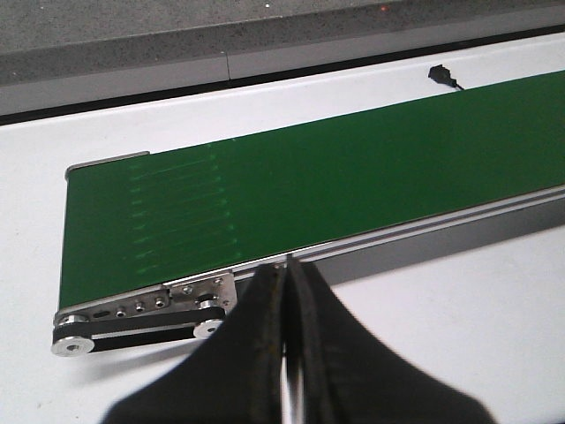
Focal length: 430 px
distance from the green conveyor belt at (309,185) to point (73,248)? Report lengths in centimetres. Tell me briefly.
The distance is about 20.6 centimetres.
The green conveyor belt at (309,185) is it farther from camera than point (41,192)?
no
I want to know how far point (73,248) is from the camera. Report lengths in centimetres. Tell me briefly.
Somewhere near 35.7 centimetres.
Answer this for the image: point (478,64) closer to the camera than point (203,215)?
no
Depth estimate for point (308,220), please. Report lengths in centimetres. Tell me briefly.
I'd estimate 37.3 centimetres.
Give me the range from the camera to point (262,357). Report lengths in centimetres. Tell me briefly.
It's roughly 6.9 centimetres from the lens.
